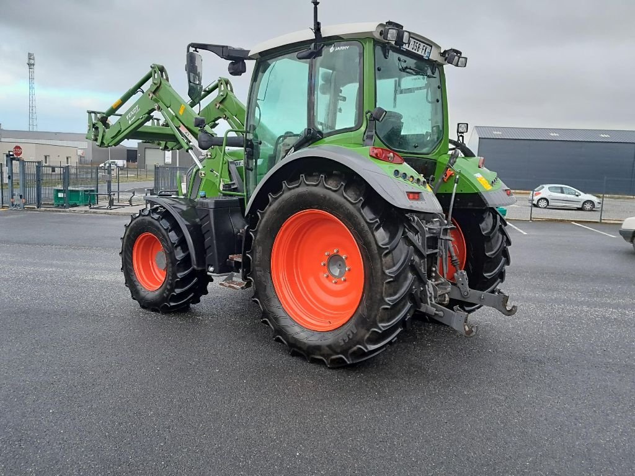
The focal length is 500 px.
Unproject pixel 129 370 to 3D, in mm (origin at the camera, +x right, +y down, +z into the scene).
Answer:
(-1492, 1053, 3957)

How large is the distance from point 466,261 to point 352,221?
188 cm

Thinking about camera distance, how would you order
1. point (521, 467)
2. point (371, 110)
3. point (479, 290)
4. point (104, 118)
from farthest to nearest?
point (104, 118) → point (479, 290) → point (371, 110) → point (521, 467)

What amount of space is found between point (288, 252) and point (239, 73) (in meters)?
2.18

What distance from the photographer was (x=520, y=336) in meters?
4.97

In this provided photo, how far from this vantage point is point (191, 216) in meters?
5.30

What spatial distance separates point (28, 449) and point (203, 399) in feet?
3.51

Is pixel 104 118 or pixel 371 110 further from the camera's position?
pixel 104 118

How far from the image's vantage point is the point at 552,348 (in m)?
4.64

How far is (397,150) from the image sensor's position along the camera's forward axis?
449 centimetres

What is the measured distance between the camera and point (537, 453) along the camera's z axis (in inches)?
115

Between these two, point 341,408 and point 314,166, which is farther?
point 314,166

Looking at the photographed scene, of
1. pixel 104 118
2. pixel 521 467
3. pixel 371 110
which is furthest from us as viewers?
pixel 104 118

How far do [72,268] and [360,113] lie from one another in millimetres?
5724

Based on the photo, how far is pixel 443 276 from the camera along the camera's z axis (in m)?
4.39

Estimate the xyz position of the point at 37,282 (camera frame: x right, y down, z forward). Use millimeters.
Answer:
(-3810, 603, 6770)

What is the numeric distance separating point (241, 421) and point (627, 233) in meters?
10.7

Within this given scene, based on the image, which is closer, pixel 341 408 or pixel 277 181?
pixel 341 408

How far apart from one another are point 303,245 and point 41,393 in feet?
7.53

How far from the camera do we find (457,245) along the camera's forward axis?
16.9 ft

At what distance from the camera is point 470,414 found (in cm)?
336

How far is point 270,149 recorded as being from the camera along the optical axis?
16.2 feet

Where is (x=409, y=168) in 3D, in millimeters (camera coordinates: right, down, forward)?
(733, -551, 3961)
